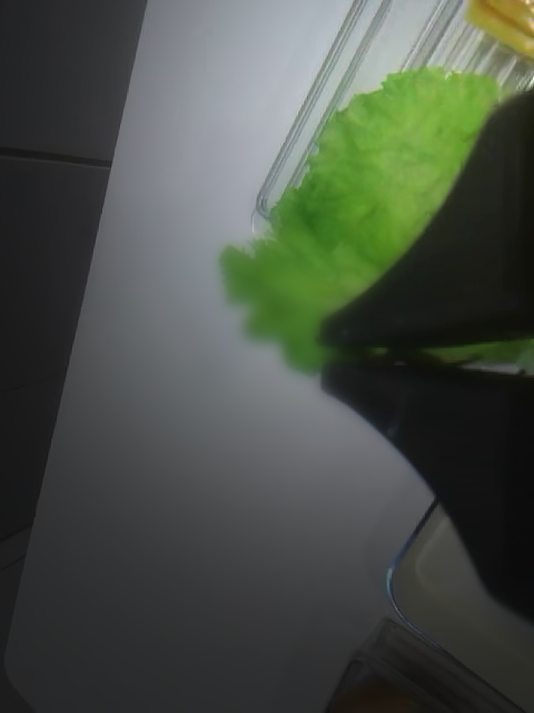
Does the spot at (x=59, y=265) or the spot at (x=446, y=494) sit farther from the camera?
spot at (x=59, y=265)

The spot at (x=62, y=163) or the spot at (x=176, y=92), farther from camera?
spot at (x=62, y=163)

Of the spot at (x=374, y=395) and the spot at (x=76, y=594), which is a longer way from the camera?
spot at (x=76, y=594)

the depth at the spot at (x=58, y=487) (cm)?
52.6

